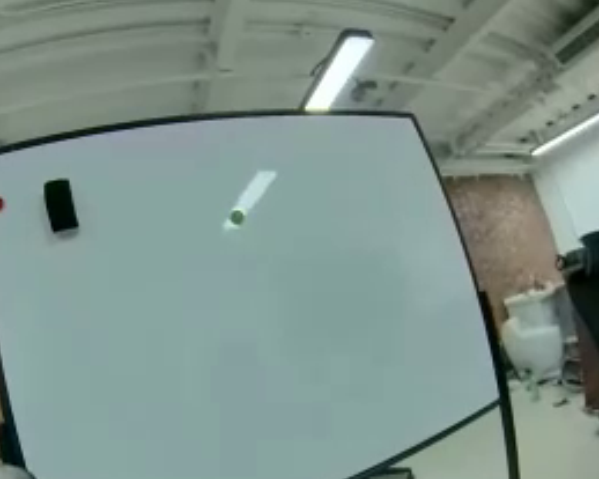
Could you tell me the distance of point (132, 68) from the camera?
6.723 ft

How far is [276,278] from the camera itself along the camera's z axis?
773 mm

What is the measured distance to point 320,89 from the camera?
2.24 metres

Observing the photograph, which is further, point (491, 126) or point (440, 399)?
point (491, 126)

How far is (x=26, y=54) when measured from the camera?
156.1 cm

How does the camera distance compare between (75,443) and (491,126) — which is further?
(491,126)

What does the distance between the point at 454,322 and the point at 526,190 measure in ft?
17.69

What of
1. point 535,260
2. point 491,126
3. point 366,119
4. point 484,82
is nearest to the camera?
point 366,119

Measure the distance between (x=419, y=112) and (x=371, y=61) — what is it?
1.02 metres

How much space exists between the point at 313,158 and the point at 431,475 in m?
2.40

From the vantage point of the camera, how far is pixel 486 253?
176.07 inches

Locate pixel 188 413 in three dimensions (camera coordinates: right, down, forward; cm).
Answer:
(-20.7, 33.2, 59.4)

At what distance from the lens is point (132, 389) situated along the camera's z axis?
0.57 m

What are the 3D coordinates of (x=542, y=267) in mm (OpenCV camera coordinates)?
(3554, 253, 4884)

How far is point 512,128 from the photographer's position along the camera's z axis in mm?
4383

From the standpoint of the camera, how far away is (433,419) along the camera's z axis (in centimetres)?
83.0

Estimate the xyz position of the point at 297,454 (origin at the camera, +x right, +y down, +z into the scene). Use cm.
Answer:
(1.1, 44.7, 65.3)

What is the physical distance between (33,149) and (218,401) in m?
0.69

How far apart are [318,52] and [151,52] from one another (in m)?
1.15

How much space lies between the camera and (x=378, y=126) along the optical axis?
1.09 metres

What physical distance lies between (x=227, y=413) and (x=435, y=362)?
569mm

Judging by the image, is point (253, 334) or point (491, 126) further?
point (491, 126)

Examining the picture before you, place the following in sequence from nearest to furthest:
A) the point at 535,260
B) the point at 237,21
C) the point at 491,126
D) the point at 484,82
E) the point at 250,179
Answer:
1. the point at 250,179
2. the point at 237,21
3. the point at 484,82
4. the point at 491,126
5. the point at 535,260
